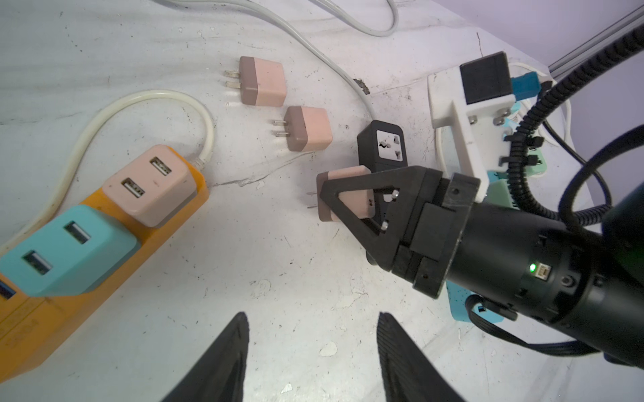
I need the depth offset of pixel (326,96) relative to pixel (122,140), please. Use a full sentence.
The additional distance from the camera to pixel (326,96), beyond pixel (122,140), is 0.098 meters.
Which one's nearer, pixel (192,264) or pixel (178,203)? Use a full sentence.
When pixel (192,264) and pixel (178,203) are compared by distance to the camera, the closer is pixel (178,203).
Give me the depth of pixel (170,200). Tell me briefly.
The depth of pixel (170,200) is 0.147 meters.
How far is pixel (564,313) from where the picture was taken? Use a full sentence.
Seen from the camera, pixel (564,313) lies at a depth of 0.116 meters.
